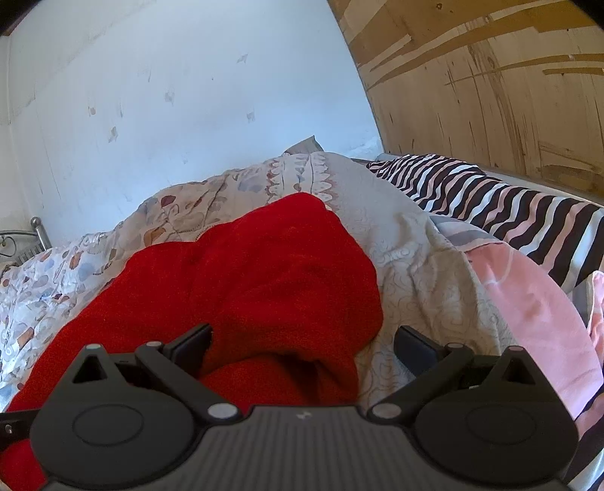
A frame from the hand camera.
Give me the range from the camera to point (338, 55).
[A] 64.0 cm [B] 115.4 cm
B
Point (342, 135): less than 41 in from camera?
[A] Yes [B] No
B
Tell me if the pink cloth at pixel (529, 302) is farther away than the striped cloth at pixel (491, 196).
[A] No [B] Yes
A
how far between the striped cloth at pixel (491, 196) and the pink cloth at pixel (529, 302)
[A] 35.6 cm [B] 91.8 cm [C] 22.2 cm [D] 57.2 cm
C
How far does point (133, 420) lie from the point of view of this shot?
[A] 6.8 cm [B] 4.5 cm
B
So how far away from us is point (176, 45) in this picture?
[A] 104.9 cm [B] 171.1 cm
A
